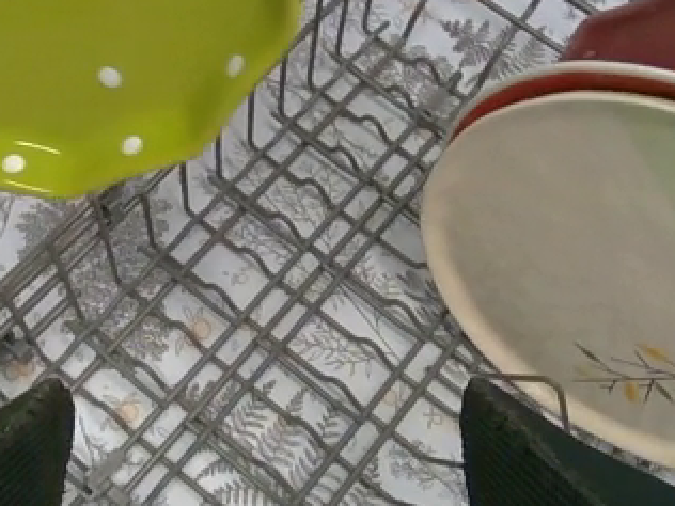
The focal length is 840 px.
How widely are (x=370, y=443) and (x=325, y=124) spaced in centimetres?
19.6

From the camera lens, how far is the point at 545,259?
0.392 metres

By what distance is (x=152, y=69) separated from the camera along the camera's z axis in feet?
0.865

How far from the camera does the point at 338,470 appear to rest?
43.1 cm

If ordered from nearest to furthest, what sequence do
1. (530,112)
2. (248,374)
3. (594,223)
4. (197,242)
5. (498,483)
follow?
(498,483)
(530,112)
(594,223)
(248,374)
(197,242)

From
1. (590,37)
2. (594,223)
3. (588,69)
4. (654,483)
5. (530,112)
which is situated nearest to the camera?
(654,483)

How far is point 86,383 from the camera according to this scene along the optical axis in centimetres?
43.4

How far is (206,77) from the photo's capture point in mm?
261

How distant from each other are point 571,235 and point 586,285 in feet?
0.092

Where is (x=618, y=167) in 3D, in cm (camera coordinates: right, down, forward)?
(10.7, -3.2, 33.2)

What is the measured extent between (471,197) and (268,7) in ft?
0.582

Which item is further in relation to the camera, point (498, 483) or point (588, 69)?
point (588, 69)

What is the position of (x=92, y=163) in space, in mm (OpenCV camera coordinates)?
(-83, -30, 280)

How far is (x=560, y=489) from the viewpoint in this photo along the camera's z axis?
0.097m

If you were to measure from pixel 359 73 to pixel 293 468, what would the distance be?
0.251m

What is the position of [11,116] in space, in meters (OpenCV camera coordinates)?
(-0.110, -0.046, 0.278)

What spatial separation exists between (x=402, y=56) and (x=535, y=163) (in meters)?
0.215

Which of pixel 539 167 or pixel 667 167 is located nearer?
pixel 667 167

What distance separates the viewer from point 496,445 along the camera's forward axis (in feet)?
0.405

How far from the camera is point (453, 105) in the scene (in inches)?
21.13

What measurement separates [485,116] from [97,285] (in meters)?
0.234

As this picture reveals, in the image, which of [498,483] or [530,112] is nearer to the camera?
[498,483]

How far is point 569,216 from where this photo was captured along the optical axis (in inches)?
14.39
